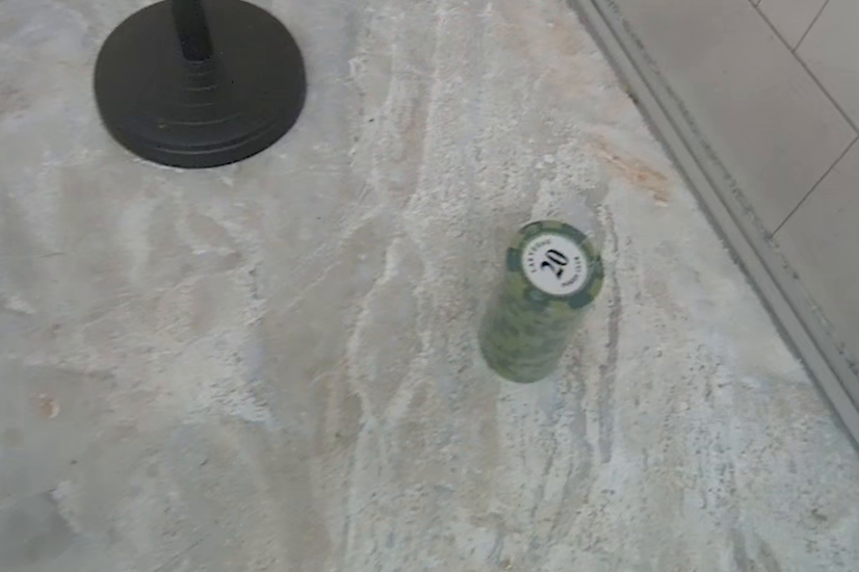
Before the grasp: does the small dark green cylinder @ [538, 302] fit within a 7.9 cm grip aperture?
yep
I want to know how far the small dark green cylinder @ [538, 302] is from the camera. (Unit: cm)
about 27.0 cm
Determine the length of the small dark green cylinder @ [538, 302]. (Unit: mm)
about 73 mm
